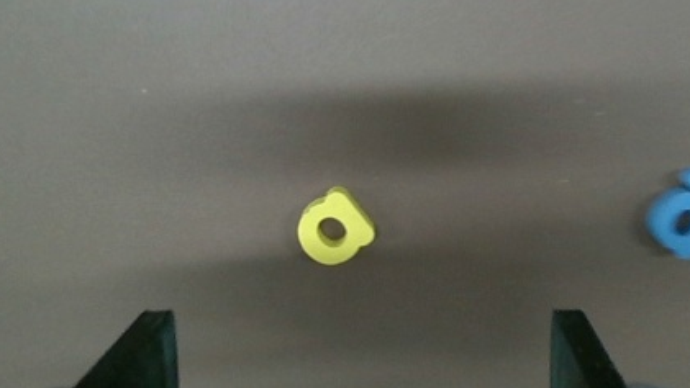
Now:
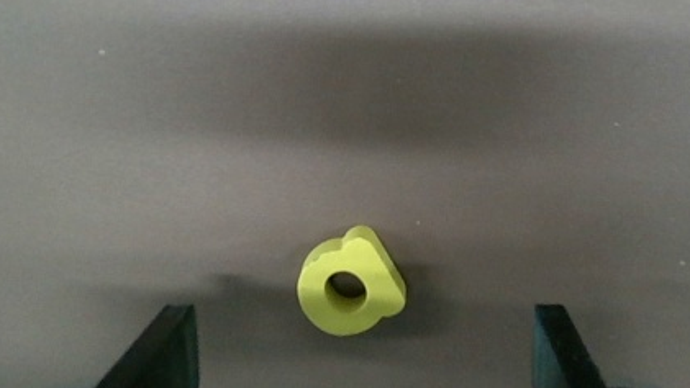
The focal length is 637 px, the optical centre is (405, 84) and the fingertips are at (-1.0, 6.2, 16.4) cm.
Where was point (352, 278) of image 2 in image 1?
[336, 222]
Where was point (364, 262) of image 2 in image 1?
[342, 209]
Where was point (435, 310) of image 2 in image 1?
[398, 238]
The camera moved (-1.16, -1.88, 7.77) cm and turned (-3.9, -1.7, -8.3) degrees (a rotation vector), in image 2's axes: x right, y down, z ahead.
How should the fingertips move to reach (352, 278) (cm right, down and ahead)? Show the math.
Match in image 1: (336, 222)
Lens distortion: small
Corrected for the turn = (336, 222) rotated by (3.9, 1.7, 8.3) degrees = (340, 167)
Shift in y = 167 − 278 = -111 px
Pixels from centre = 167 − 84 = 83 px
Depth = (focal length × move down − pixels from centre × move ahead) / shift = (637 × (-1.88) − 83 × 7.77) / (-111) = (-1197.56 − 644.91) / (-111) = -1842.47 / (-111) = 16.6 cm
Right of the camera = (x − centre x) × depth / focal length = (352 − 405) × 16.6 / 637 = -1.4 cm
Down from the camera = (y − centre y) × depth / focal length = (278 − 84) × 16.6 / 637 = 5.1 cm
From the fingertips = (right, down, depth) − fingertips = (-1.4, 5.1, 16.6) − (-1.0, 6.2, 16.4) = (-0.4, -1.1, 0.2) cm
Would the fingertips close on that exact spot? maybe
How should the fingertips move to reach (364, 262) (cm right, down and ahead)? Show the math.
Match in image 1: (342, 209)
Lens distortion: small
Corrected for the turn = (342, 209) rotated by (3.9, 1.7, 8.3) degrees = (348, 155)
Shift in y = 155 − 262 = -107 px
Pixels from centre = 155 − 84 = 71 px
Depth = (focal length × move down − pixels from centre × move ahead) / shift = (637 × (-1.88) − 71 × 7.77) / (-107) = (-1197.56 − 551.67) / (-107) = -1749.23 / (-107) = 16.3 cm
Right of the camera = (x − centre x) × depth / focal length = (364 − 405) × 16.3 / 637 = -1.0 cm
Down from the camera = (y − centre y) × depth / focal length = (262 − 84) × 16.3 / 637 = 4.6 cm
From the fingertips = (right, down, depth) − fingertips = (-1.0, 4.6, 16.3) − (-1.0, 6.2, 16.4) = (0.0, -1.6, -0.1) cm
Would the fingertips close on that exact spot? maybe
